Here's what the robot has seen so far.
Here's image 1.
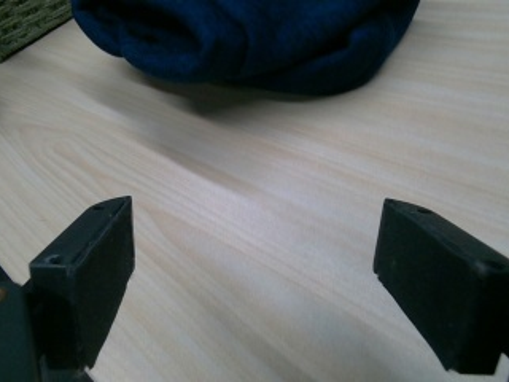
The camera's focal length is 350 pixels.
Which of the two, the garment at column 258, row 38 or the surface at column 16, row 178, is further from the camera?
The surface at column 16, row 178.
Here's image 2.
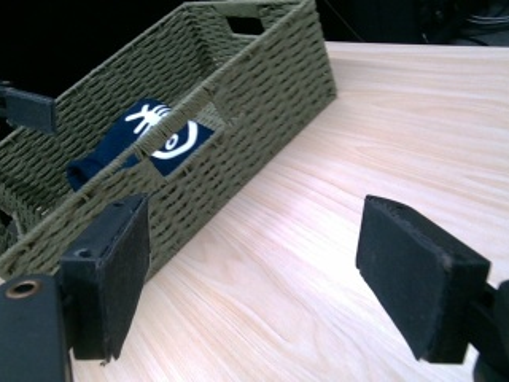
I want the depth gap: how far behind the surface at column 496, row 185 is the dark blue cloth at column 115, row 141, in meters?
0.17 metres.
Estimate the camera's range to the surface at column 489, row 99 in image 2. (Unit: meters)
0.34 metres.
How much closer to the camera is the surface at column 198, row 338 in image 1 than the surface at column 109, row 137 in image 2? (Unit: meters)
0.33 metres.
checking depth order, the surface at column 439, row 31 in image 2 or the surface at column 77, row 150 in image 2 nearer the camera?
The surface at column 77, row 150 in image 2.
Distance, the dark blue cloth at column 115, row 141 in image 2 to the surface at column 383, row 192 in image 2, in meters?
0.34 metres.
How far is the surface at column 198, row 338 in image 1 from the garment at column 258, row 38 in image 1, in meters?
0.14 metres.
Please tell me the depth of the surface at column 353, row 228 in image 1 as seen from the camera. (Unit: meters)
0.15 metres.
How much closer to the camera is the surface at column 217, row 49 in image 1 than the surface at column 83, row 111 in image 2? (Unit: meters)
0.32 metres.
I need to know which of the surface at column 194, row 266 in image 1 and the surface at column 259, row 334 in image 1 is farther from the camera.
The surface at column 194, row 266 in image 1.
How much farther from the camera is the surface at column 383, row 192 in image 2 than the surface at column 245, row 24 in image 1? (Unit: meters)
0.14 metres.
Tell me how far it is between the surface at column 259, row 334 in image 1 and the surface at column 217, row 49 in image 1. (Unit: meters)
0.12 metres.
